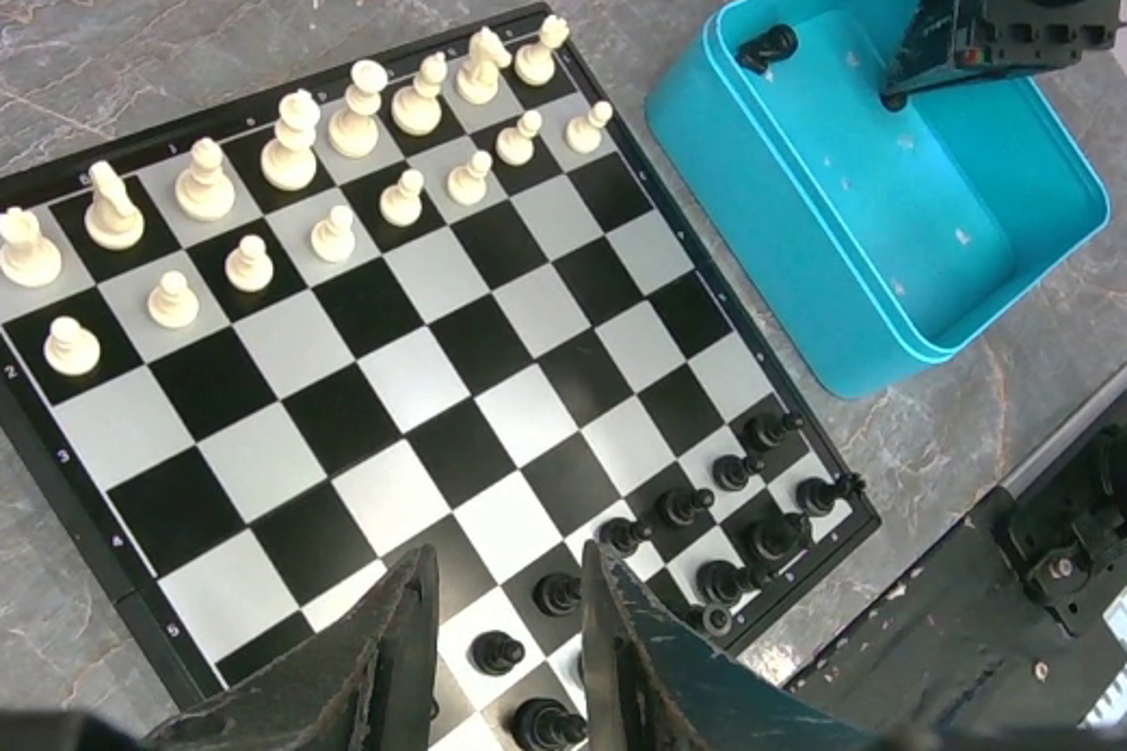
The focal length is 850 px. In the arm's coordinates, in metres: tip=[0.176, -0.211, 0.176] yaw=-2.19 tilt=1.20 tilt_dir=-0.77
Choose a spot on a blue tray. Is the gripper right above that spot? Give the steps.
Blue tray: at (887, 230)
Spot straight below the gripper: (354, 643)
Error right in the picture: about 0.273 m
Error up in the picture: about 0.224 m
Picture right, in the arm's axes = (cos(yaw), sin(yaw)) = (cos(-2.19), sin(-2.19)) = (-0.580, -0.814)
Picture up, in the arm's axes = (-sin(yaw), cos(yaw)) = (0.814, -0.580)
Move = error right * picture right + error up * picture up = 0.273 * (-0.580, -0.814) + 0.224 * (0.814, -0.580) = (0.024, -0.352) m
New position = tip + move = (0.176, -0.211) + (0.024, -0.352) = (0.200, -0.563) m
Length of the move = sqrt(0.024^2 + (-0.352)^2) = 0.353 m
Lined up (within 0.02 m)? 0.353 >= 0.02, so no
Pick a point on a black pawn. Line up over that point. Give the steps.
Black pawn: at (546, 728)
Spot straight below the gripper: (354, 643)
Error right in the picture: about 0.067 m
Error up in the picture: about -0.027 m
Picture right, in the arm's axes = (cos(yaw), sin(yaw)) = (cos(-2.19), sin(-2.19)) = (-0.580, -0.814)
Picture up, in the arm's axes = (-sin(yaw), cos(yaw)) = (0.814, -0.580)
Move = error right * picture right + error up * picture up = 0.067 * (-0.580, -0.814) + (-0.027) * (0.814, -0.580) = (-0.061, -0.039) m
New position = tip + move = (0.176, -0.211) + (-0.061, -0.039) = (0.115, -0.250) m
Length of the move = sqrt((-0.061)^2 + (-0.039)^2) = 0.072 m
Lined up to begin with (within 0.02 m)? 0.072 >= 0.02, so no
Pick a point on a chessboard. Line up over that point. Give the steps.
Chessboard: at (513, 371)
Spot straight below the gripper: (354, 643)
Error right in the picture: about 0.056 m
Error up in the picture: about 0.105 m
Picture right, in the arm's axes = (cos(yaw), sin(yaw)) = (cos(-2.19), sin(-2.19)) = (-0.580, -0.814)
Picture up, in the arm's axes = (-sin(yaw), cos(yaw)) = (0.814, -0.580)
Move = error right * picture right + error up * picture up = 0.056 * (-0.580, -0.814) + 0.105 * (0.814, -0.580) = (0.053, -0.106) m
New position = tip + move = (0.176, -0.211) + (0.053, -0.106) = (0.229, -0.317) m
Length of the move = sqrt(0.053^2 + (-0.106)^2) = 0.119 m
Lined up to begin with (within 0.02 m)? 0.119 >= 0.02, so no
